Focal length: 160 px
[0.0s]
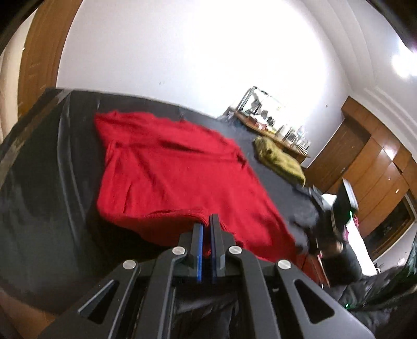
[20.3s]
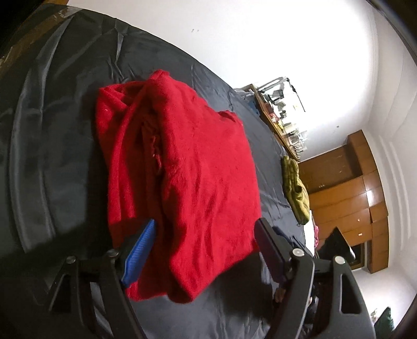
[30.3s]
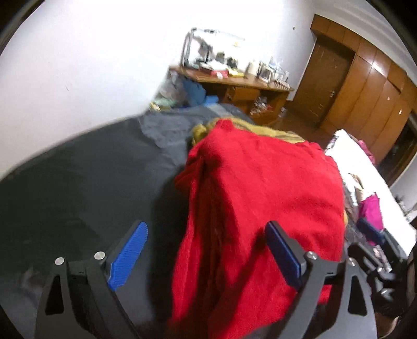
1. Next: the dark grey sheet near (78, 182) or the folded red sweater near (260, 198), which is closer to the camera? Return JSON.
{"result": "folded red sweater"}
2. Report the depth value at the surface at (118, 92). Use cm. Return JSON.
{"result_cm": 119}
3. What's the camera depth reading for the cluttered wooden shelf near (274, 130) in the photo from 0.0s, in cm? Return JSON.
{"result_cm": 224}
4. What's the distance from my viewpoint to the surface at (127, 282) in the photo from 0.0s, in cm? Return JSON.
{"result_cm": 6}
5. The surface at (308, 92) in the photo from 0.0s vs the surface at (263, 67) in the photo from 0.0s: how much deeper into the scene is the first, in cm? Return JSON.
{"result_cm": 47}
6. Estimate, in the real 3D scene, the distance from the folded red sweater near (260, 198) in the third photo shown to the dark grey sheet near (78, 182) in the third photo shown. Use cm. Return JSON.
{"result_cm": 30}
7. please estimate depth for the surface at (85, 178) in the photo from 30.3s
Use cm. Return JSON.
{"result_cm": 24}
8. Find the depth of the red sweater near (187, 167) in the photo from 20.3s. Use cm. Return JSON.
{"result_cm": 14}
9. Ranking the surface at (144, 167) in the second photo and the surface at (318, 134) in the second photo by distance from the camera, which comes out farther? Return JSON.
{"result": "surface at (318, 134) in the second photo"}
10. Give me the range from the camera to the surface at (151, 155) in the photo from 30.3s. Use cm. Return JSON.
{"result_cm": 30}
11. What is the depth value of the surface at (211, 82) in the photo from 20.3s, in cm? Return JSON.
{"result_cm": 41}
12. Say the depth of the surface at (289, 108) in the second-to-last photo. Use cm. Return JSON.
{"result_cm": 207}
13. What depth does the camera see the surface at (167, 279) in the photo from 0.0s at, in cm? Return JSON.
{"result_cm": 6}
